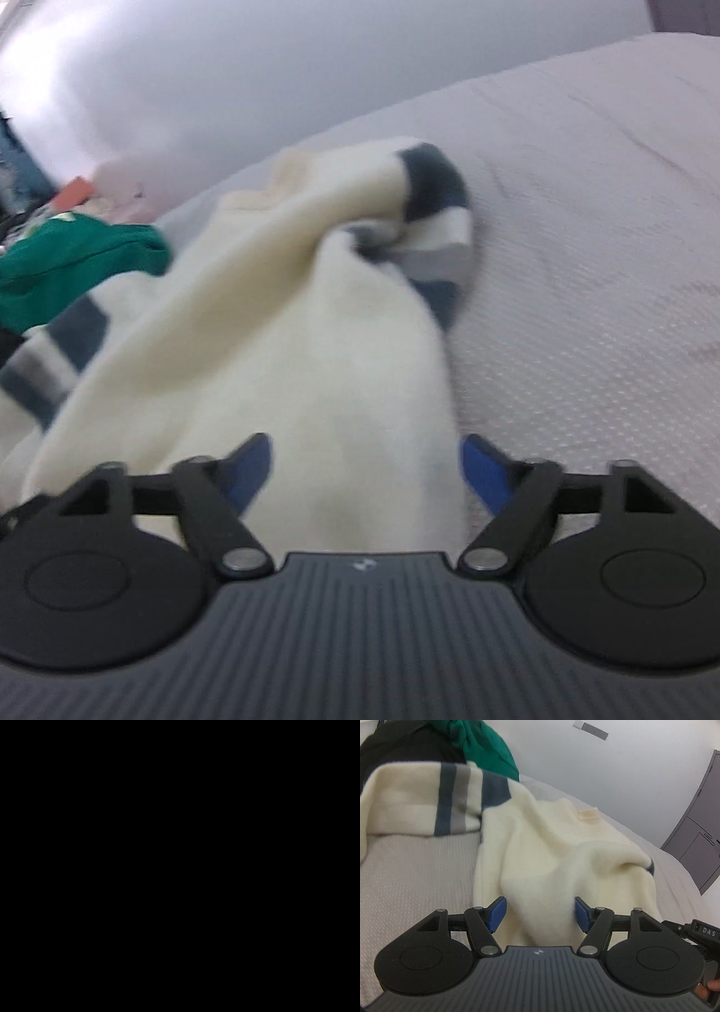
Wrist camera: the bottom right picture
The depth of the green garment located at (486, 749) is thirty-seven centimetres.
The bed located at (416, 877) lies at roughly twenty centimetres from the camera.
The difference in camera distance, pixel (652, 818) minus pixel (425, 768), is one hundred thirty-five centimetres.
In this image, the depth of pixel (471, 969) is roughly five centimetres.
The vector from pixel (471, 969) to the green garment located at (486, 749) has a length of forty-eight centimetres.
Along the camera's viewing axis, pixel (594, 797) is one hundred sixty centimetres out.
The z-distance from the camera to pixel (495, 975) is five centimetres.
